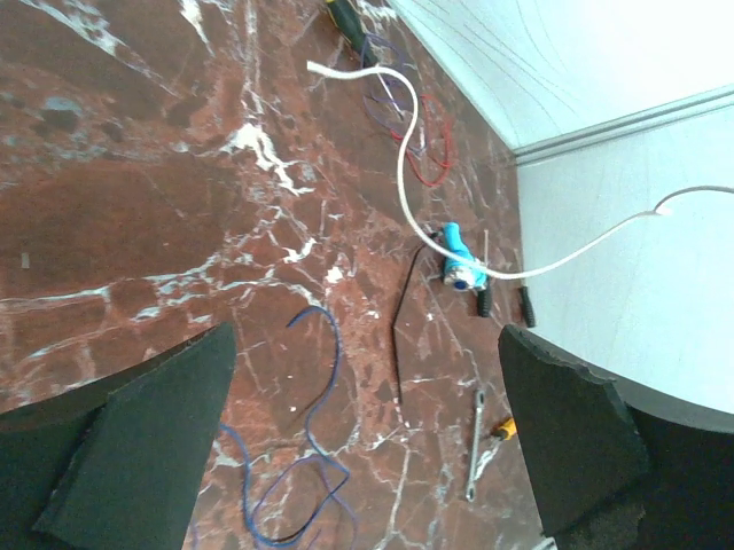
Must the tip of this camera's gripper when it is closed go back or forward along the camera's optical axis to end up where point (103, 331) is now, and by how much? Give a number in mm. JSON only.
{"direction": "forward", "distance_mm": 93}

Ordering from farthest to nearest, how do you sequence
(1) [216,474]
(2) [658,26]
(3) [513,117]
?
1. (3) [513,117]
2. (2) [658,26]
3. (1) [216,474]

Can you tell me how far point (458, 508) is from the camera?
520 millimetres

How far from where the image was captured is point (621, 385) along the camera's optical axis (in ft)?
0.303

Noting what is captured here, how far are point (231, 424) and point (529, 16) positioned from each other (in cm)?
63.9

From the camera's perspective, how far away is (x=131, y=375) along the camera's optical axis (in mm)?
99

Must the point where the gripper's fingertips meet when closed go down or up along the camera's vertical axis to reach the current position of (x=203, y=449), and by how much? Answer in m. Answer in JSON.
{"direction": "down", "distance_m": 0.030}

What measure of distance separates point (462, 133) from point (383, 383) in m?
0.433

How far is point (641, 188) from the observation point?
802mm

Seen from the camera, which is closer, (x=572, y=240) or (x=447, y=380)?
(x=447, y=380)

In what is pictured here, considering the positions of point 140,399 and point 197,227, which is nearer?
point 140,399

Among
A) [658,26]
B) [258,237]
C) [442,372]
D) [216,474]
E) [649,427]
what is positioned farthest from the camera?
[658,26]

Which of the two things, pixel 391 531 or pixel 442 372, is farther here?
pixel 442 372

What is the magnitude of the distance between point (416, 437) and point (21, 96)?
1.394ft

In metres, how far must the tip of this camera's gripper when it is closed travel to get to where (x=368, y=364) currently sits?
0.283

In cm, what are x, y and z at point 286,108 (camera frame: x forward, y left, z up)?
(38.3, 7.0, 14.4)

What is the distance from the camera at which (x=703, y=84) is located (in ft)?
2.406

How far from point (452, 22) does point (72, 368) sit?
62.9cm

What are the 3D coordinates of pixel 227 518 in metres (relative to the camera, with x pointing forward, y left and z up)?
(0.286, 0.090, -0.156)

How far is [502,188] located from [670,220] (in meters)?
0.287

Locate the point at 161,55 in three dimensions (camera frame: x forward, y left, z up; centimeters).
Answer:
(29.4, 13.7, 14.6)

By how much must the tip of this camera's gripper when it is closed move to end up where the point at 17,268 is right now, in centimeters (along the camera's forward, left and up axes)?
(6.6, 16.4, 2.2)

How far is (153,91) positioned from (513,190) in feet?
2.300

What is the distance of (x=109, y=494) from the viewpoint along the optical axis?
79 mm

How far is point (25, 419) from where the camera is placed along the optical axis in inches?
2.81

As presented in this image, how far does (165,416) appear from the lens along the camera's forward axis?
100 mm

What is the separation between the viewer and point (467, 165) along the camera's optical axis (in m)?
0.687
